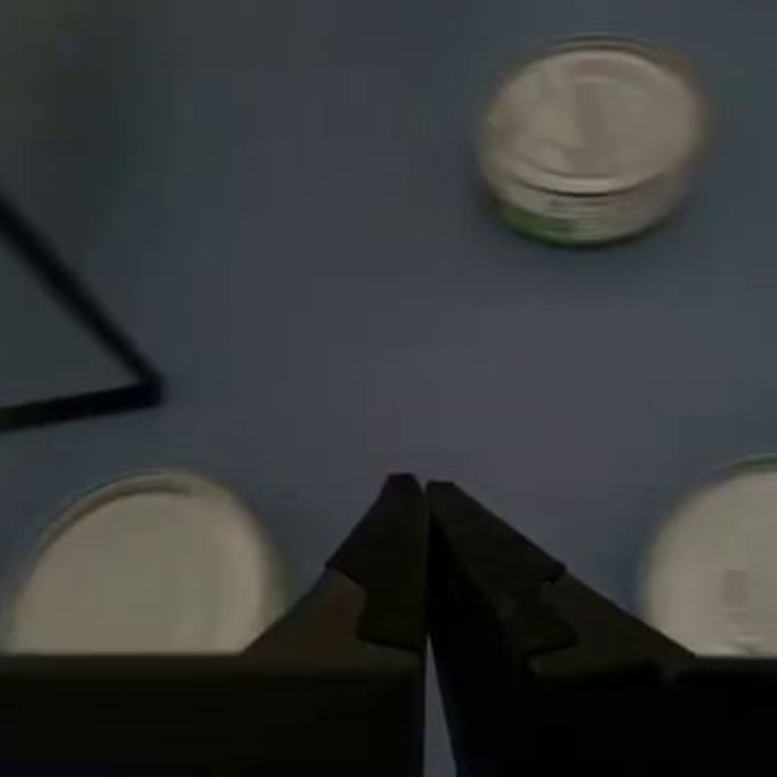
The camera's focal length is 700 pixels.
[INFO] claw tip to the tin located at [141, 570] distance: 5.2 inches
